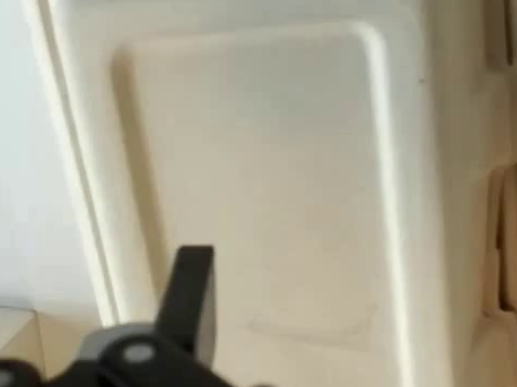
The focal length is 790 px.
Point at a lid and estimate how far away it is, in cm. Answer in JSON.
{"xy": [273, 45], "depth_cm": 22.0}
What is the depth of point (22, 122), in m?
0.327
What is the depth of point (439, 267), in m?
0.235
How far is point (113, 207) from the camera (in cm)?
24.8
